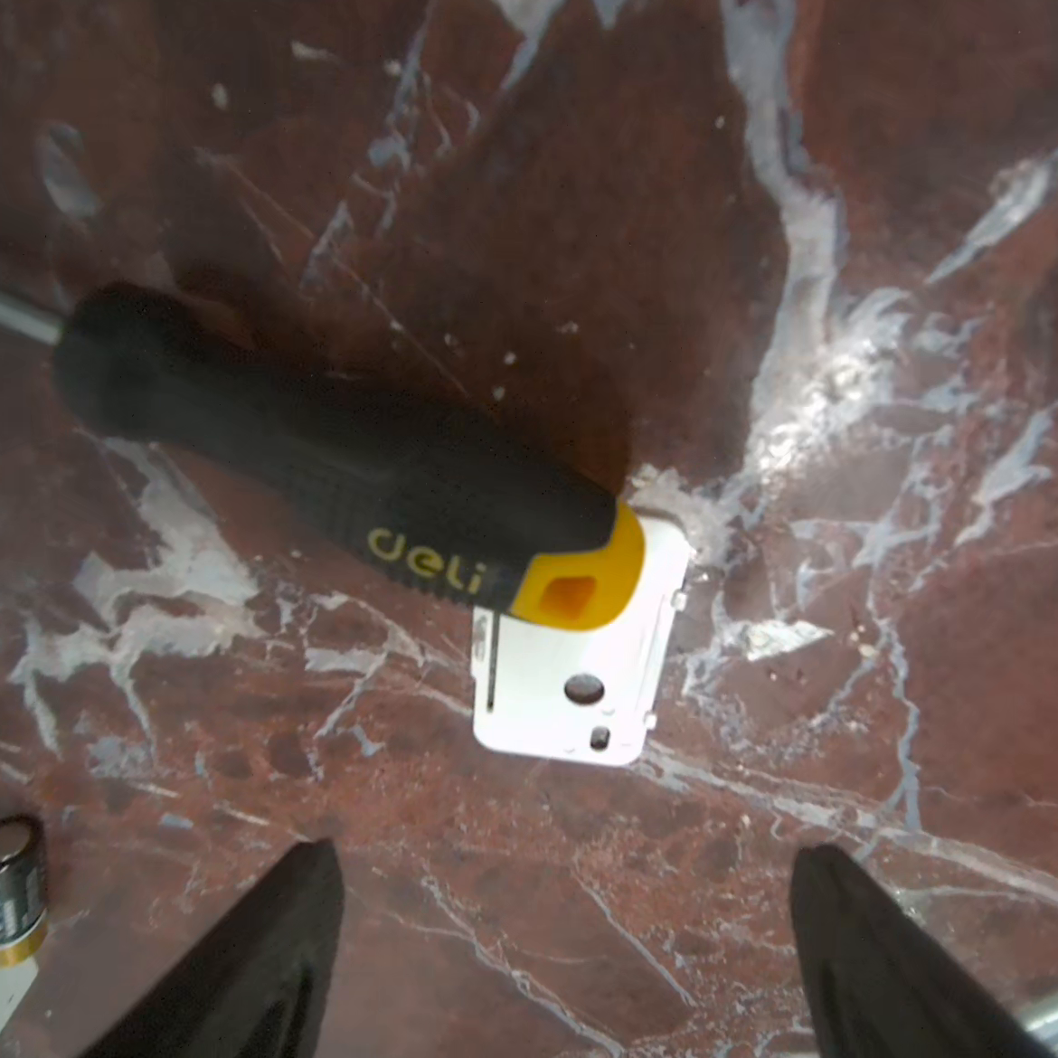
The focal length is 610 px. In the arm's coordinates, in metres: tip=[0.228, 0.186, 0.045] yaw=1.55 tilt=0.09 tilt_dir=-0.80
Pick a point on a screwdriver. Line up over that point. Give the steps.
Screwdriver: at (332, 460)
Where the gripper would land: (577, 680)
Error right in the image ≈ -0.033 m
Error up in the image ≈ 0.056 m
Image right, in the arm's axes = (cos(yaw), sin(yaw)) = (cos(1.55), sin(1.55)) = (0.021, 1.000)
Image up, in the arm's axes = (-sin(yaw), cos(yaw)) = (-1.000, 0.021)
Move = error right × image right + error up × image up = -0.033 × (0.021, 1.000) + 0.056 × (-1.000, 0.021) = (-0.057, -0.032) m
Target = tip + move = (0.228, 0.186) + (-0.057, -0.032) = (0.171, 0.154) m
Length of the move = √((-0.057)² + (-0.032)²) = 0.065 m
Lined up before the move (within 0.02 m)? 0.065 ≥ 0.02, so no
